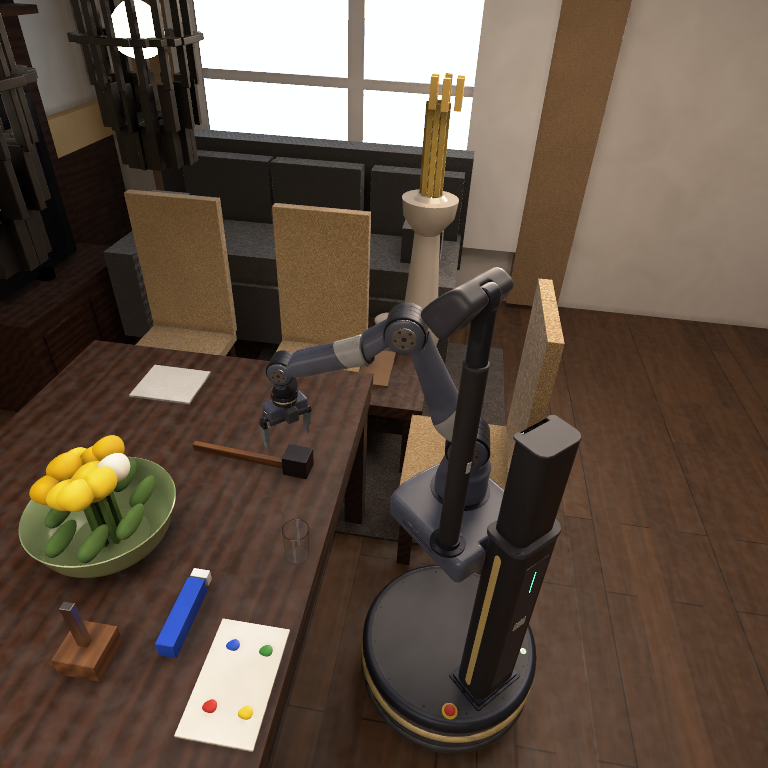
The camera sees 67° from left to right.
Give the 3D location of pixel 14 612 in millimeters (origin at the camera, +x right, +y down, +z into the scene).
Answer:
(-904, 559, 1408)

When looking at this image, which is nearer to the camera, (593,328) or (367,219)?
(367,219)

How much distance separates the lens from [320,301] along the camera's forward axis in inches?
110.61

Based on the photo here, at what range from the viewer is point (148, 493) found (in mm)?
1565

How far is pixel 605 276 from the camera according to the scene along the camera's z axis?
4.217 m

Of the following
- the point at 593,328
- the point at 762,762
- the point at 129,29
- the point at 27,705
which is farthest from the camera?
the point at 593,328

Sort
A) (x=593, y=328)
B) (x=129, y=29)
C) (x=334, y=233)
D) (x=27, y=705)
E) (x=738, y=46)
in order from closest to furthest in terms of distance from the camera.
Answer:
(x=27, y=705) → (x=129, y=29) → (x=334, y=233) → (x=738, y=46) → (x=593, y=328)

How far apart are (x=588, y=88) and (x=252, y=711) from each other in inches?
142.54

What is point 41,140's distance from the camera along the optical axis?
3081 mm

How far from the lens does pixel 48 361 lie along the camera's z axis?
2.991 m

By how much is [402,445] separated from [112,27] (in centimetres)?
195.7

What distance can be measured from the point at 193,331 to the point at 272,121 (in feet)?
5.637

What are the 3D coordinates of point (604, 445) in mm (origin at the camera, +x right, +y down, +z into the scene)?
(1202, 335, 3139)

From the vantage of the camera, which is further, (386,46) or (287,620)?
(386,46)

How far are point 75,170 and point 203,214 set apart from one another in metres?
1.796

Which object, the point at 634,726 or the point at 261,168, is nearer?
the point at 634,726

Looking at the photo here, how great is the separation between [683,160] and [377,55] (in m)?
2.051

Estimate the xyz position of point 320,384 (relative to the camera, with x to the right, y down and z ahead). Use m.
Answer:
(-0.244, 0.002, 2.211)

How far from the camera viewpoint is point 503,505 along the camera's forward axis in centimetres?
134.2

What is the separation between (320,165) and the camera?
3.378 metres

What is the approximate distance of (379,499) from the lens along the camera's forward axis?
8.976ft

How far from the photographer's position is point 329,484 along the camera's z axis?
1792 mm

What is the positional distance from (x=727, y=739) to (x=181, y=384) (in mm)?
2279
